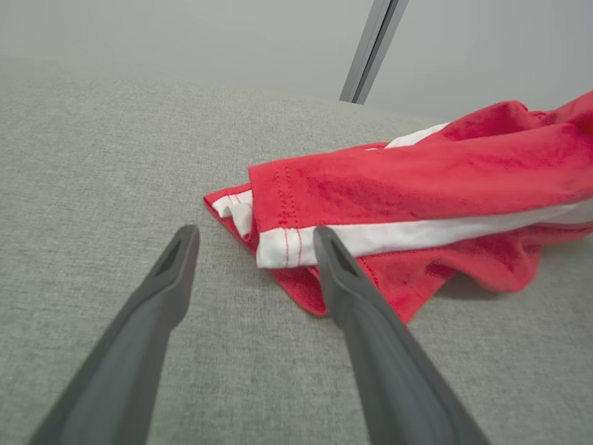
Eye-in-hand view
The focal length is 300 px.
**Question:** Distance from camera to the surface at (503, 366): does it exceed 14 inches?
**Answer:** no

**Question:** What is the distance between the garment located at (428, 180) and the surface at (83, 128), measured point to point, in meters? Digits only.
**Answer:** 0.234

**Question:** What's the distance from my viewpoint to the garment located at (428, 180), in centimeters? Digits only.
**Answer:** 15.6

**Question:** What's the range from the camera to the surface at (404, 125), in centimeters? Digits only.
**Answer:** 33.1

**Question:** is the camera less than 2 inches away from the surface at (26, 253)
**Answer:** no

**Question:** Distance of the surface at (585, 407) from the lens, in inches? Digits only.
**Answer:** 5.9

